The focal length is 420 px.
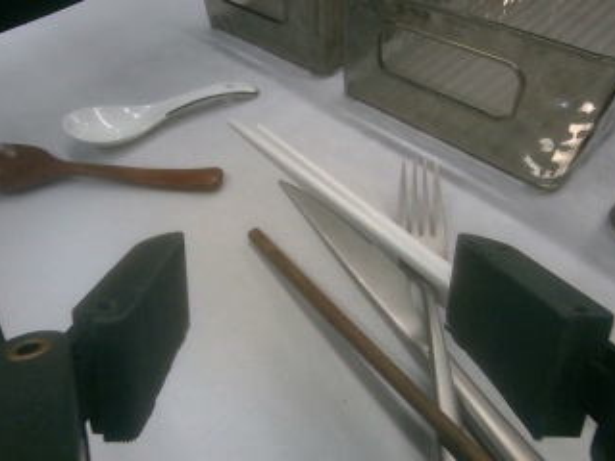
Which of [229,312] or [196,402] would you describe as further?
[229,312]

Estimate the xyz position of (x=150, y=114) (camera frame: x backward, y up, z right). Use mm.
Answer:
(-285, 81, -110)

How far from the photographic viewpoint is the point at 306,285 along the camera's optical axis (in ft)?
0.635

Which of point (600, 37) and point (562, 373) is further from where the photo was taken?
point (600, 37)

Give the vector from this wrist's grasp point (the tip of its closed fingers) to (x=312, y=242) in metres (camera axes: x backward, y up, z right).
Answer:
(-0.108, 0.000, 0.001)

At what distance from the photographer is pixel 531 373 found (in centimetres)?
7.6

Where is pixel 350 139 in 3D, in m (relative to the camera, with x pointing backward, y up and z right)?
(-0.267, 0.058, 0.027)

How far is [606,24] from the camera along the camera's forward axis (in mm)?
319

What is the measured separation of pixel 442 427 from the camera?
0.479 ft

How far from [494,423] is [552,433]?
9.7 centimetres

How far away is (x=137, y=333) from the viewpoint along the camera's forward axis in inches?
2.65

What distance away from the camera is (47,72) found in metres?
0.351

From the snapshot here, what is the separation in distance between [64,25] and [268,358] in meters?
0.413

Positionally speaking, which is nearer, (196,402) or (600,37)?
(196,402)

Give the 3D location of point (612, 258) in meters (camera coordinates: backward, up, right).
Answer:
(-0.202, -0.013, 0.141)

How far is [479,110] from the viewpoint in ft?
0.732

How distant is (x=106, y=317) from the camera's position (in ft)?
0.208

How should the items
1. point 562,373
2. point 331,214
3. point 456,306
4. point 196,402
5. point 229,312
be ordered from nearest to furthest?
point 562,373, point 456,306, point 196,402, point 229,312, point 331,214

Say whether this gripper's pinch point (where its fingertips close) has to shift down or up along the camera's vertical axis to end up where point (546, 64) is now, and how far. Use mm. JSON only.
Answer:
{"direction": "up", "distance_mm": 78}

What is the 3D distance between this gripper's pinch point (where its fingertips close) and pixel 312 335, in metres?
0.086

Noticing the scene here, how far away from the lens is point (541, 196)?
0.748 ft

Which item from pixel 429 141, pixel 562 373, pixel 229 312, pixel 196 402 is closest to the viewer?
pixel 562 373

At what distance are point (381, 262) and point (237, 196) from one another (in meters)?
0.093

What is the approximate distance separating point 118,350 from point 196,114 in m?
0.259

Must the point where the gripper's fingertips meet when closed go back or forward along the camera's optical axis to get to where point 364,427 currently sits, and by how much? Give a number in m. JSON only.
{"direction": "forward", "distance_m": 0.052}

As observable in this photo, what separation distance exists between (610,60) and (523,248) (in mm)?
86

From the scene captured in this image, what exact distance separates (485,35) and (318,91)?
0.129 metres
